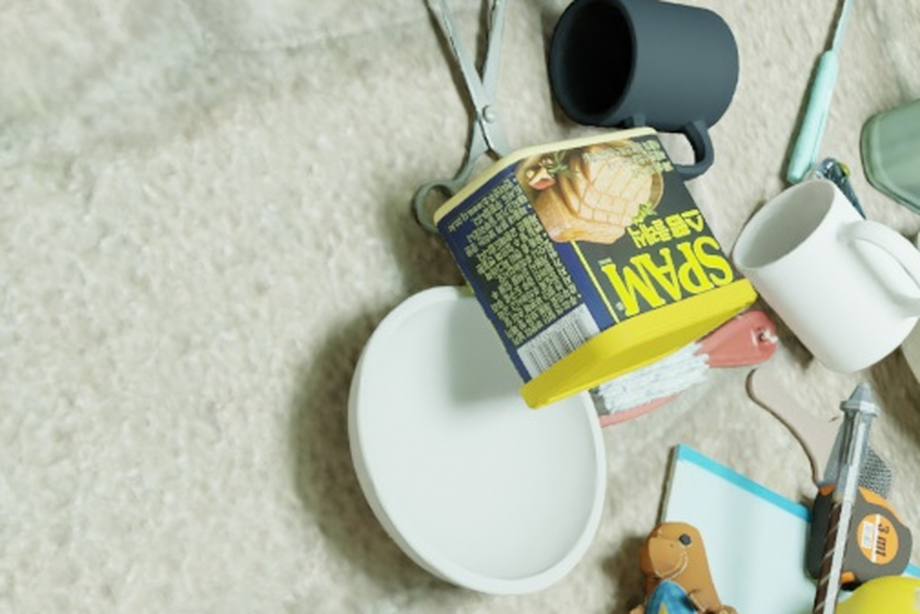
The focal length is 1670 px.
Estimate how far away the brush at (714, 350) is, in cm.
92.4
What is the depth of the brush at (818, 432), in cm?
100.4
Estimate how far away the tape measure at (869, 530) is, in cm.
97.8
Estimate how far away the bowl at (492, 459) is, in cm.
79.3
